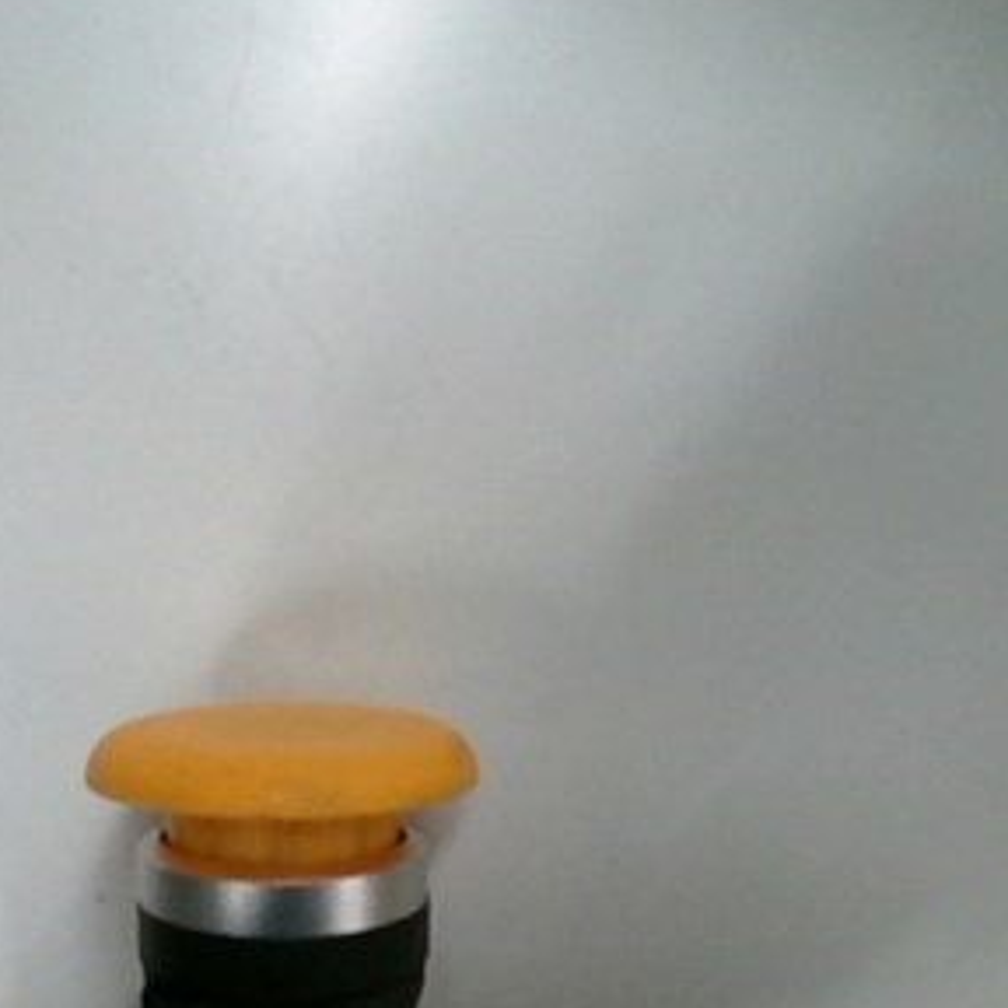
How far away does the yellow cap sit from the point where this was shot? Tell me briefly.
13.1 centimetres, roughly.
